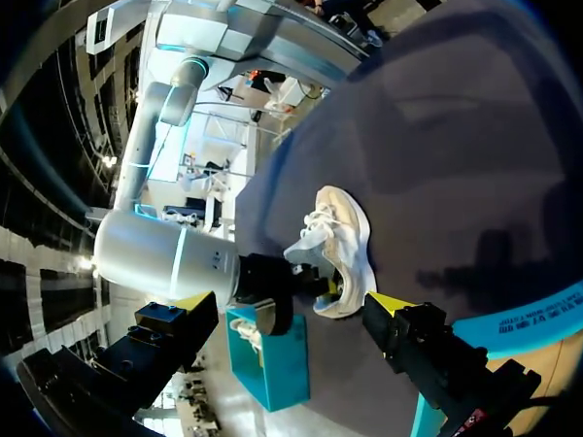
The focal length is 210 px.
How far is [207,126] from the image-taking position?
126.77 inches

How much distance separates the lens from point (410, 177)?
32.9cm

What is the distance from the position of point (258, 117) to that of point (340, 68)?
3160 mm

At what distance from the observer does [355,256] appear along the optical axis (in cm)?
36.5

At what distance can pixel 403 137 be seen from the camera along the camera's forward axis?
34.2 centimetres

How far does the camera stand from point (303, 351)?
50.5cm

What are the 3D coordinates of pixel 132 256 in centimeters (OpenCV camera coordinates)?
(-18.3, 4.4, 18.2)

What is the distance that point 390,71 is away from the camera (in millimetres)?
358

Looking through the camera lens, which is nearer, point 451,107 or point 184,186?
point 451,107

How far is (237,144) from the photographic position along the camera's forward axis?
328.7cm

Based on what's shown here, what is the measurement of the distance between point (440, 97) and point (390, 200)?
239 mm

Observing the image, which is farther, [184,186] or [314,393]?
[184,186]

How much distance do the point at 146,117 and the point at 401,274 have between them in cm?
74.7

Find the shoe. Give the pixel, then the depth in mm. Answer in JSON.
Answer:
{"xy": [344, 241], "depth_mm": 374}

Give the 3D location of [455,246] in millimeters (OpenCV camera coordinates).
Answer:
(256, 44, 245)

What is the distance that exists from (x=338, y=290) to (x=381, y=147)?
12.05 inches

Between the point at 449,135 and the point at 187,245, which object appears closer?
the point at 187,245

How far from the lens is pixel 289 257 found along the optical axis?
360mm
